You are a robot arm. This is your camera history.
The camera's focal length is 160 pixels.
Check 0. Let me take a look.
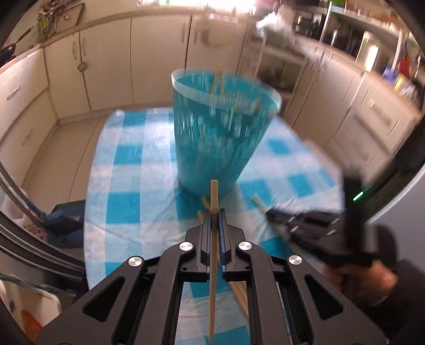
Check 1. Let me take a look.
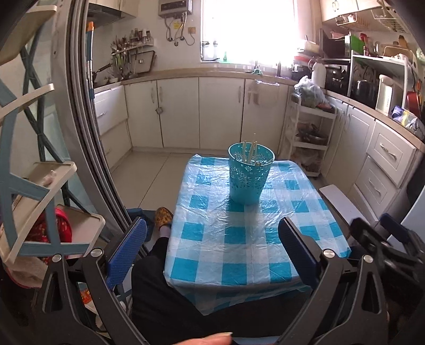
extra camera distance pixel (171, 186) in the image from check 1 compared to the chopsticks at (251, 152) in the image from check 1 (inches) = 28.2
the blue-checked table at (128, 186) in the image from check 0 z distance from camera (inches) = 9.6
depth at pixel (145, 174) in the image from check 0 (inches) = 10.4
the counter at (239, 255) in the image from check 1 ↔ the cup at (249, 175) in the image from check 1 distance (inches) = 8.0
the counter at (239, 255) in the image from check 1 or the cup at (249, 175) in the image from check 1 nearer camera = counter
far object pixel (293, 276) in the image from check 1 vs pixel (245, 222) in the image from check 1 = pixel (245, 222) in the image from check 1
